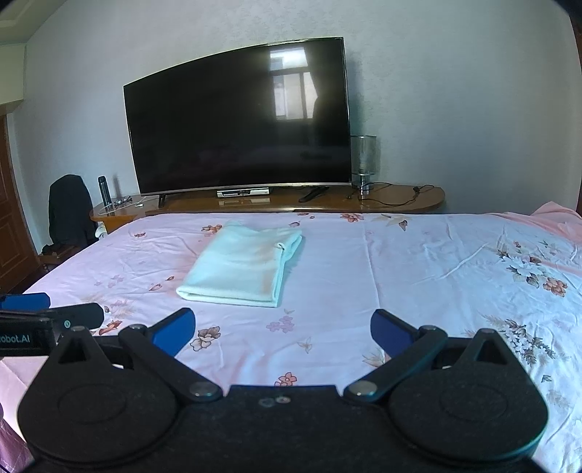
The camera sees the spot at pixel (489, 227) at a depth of 64 centimetres.
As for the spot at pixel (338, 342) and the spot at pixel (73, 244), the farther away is the spot at pixel (73, 244).
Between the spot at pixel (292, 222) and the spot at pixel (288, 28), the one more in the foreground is the spot at pixel (292, 222).
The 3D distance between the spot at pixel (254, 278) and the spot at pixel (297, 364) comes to 21 centimetres.
